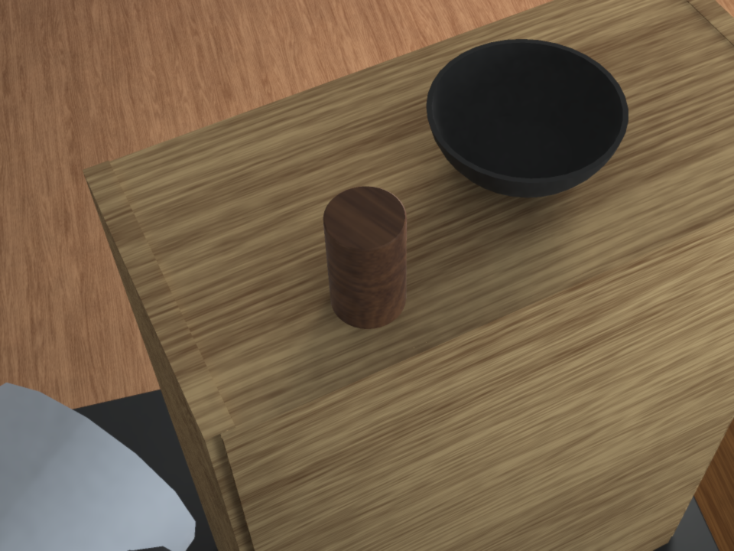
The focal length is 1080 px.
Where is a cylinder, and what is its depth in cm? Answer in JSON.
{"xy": [366, 255], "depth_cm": 48.8}
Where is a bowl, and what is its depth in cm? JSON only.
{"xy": [526, 116], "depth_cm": 61.5}
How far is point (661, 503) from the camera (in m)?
0.92
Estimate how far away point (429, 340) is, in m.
0.53
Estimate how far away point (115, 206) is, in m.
0.59
